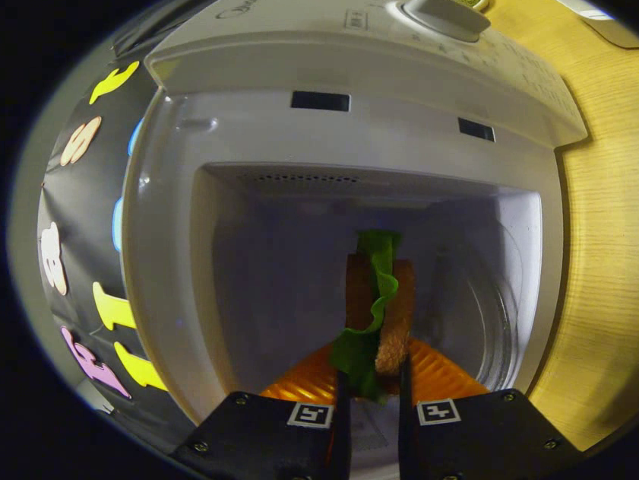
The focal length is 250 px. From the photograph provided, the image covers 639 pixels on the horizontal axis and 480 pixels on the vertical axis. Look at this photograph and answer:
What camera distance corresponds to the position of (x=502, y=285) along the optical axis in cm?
13.5

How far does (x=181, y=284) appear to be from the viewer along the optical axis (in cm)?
7.7

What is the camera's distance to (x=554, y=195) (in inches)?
3.84

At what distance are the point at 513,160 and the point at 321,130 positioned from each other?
102mm

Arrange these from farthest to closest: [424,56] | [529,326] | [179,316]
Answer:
[529,326], [179,316], [424,56]

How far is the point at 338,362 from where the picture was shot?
10.0cm

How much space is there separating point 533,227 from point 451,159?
0.265 ft

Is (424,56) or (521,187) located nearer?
(424,56)

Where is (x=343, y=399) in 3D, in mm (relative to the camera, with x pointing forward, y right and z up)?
(74, 5, -68)

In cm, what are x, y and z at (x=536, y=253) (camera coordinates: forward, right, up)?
(10.4, 13.0, -1.0)

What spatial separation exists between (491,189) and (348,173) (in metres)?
0.08

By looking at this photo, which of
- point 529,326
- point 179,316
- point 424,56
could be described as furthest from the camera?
point 529,326

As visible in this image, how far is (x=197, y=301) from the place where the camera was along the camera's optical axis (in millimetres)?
81

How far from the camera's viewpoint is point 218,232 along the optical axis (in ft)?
0.35

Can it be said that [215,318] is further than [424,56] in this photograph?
Yes

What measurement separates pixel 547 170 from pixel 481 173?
67 mm

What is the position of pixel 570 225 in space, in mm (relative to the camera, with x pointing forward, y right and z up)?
(103, 175, 11)

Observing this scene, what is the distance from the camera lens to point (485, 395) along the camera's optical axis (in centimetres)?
5.2

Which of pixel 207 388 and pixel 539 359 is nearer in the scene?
pixel 207 388

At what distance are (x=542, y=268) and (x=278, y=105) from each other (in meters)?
0.17

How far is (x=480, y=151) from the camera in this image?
9.0cm

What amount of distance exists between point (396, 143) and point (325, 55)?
0.05 metres

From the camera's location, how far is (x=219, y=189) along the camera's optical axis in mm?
103
